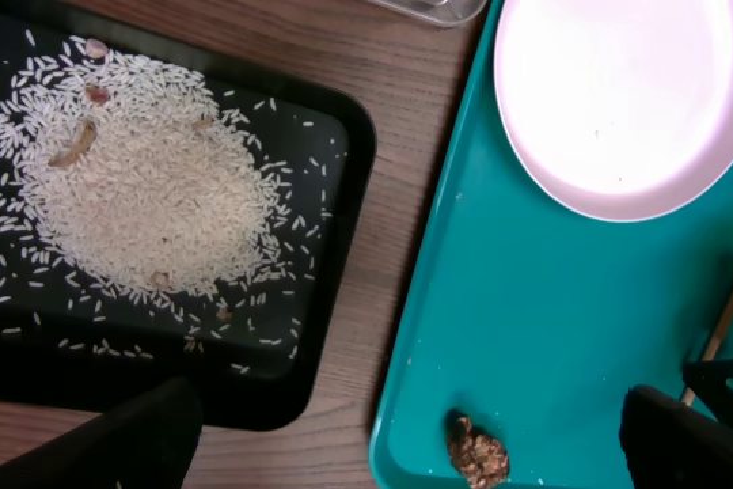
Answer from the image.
How should the jaws travel relative to themselves to get to the brown scrap seen at (x=65, y=158)?
Travel 17.6 cm left, 1.4 cm up and 14.8 cm forward.

Does reaching the plate seen at (x=633, y=79) mean moving the hand left or right?
It's right for the plate seen at (x=633, y=79).

So how far away from us is the plate seen at (x=633, y=79) in this picture?
The plate seen at (x=633, y=79) sits about 27.8 cm away.

